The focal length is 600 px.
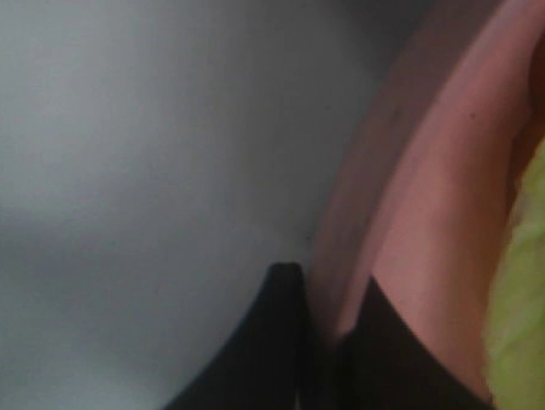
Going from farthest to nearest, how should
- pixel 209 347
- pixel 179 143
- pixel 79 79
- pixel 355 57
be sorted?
1. pixel 209 347
2. pixel 355 57
3. pixel 179 143
4. pixel 79 79

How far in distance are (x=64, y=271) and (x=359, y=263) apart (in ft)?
0.44

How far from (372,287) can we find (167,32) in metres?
0.11

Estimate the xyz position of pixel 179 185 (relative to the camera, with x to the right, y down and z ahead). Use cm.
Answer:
(-3.1, -0.7, 20.6)

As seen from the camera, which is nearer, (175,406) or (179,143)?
(175,406)

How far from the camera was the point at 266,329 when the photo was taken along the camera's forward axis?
92 mm

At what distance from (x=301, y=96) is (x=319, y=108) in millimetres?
11

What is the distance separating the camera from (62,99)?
6.70 inches

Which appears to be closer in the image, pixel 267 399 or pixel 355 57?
pixel 267 399

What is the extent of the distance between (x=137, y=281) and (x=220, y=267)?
0.110 ft

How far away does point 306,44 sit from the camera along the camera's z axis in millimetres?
210

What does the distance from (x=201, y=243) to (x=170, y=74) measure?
66 millimetres

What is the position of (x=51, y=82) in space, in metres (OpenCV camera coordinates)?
(-0.059, -0.033, 0.166)

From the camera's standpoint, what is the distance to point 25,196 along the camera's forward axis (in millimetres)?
176

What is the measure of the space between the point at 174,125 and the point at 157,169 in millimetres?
16

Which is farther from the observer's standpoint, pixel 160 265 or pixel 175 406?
pixel 160 265

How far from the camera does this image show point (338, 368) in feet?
0.32

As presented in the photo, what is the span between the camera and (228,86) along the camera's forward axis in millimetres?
200

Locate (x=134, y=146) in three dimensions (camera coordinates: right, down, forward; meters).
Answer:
(-0.042, -0.018, 0.190)

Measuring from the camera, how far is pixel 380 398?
0.07 m

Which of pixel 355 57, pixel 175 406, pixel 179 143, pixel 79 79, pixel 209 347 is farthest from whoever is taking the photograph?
pixel 209 347

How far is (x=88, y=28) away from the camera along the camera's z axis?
0.543 ft

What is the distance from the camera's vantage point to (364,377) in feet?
0.26
